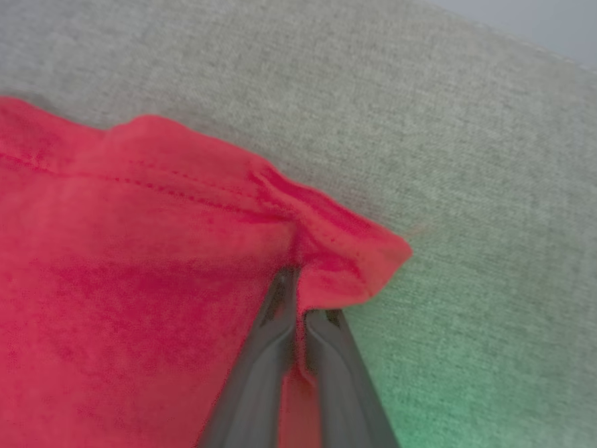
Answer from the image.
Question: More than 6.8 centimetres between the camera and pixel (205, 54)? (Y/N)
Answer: Y

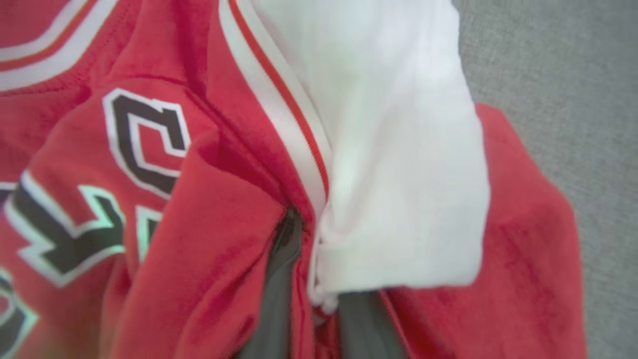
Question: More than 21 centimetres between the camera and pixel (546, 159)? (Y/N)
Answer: N

